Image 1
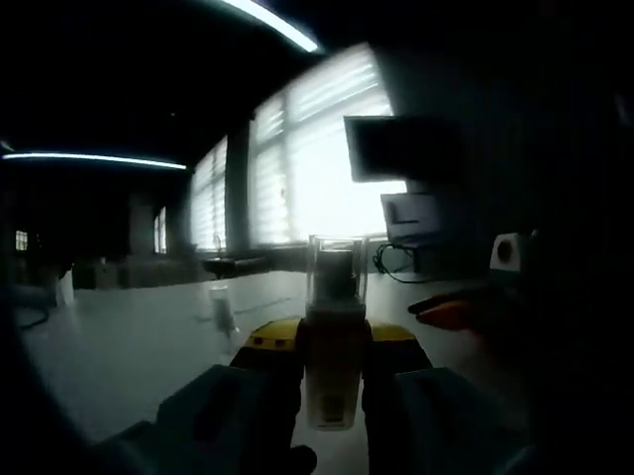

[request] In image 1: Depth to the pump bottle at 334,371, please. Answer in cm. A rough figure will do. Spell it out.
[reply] nine centimetres
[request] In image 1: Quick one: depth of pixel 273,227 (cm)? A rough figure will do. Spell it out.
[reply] one hundred eighty-four centimetres
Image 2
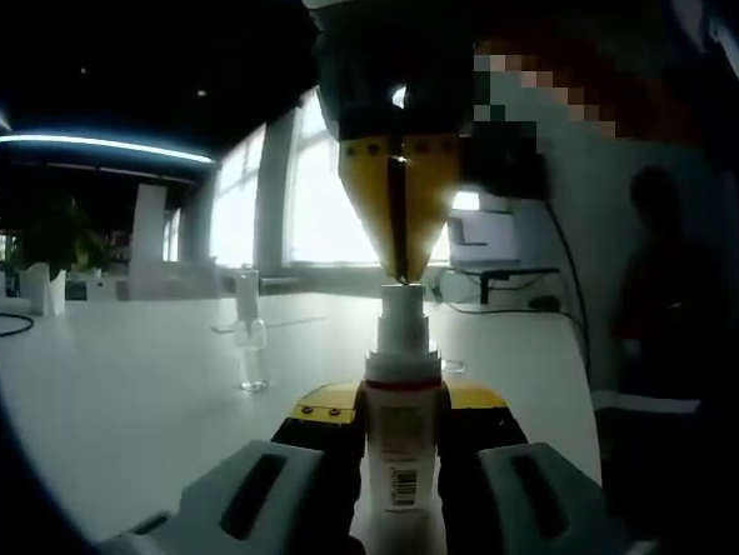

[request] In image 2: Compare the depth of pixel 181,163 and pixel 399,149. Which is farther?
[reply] pixel 181,163
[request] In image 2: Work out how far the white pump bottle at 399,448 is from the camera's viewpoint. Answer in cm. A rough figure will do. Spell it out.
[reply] nine centimetres
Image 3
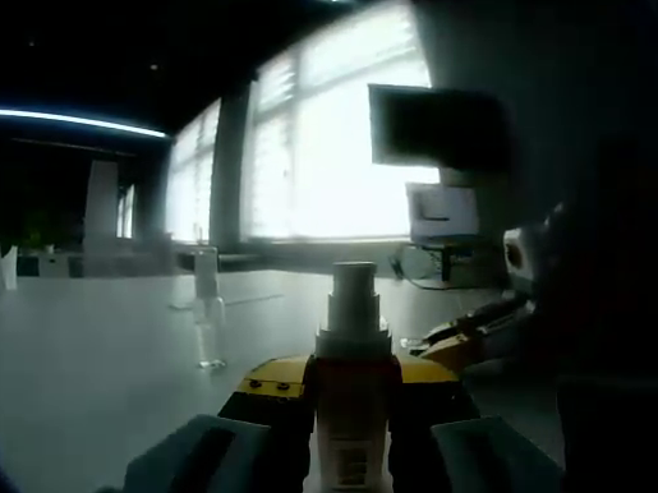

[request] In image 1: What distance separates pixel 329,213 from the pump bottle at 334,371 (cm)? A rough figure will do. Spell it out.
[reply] one hundred forty-two centimetres
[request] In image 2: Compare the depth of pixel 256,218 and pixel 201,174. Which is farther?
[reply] pixel 201,174
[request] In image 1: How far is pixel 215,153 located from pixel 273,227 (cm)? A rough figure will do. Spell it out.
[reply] one hundred seventy-one centimetres
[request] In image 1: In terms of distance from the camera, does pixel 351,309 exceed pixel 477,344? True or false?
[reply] false
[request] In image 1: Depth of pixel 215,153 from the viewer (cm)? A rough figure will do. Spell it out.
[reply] two hundred sixty centimetres
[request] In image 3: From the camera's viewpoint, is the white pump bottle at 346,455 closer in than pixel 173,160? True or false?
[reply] true
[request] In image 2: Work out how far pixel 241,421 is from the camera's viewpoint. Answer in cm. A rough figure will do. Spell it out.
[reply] seventeen centimetres
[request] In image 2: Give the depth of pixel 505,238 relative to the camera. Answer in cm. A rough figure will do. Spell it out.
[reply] ninety-three centimetres
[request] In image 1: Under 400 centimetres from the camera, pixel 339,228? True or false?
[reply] true
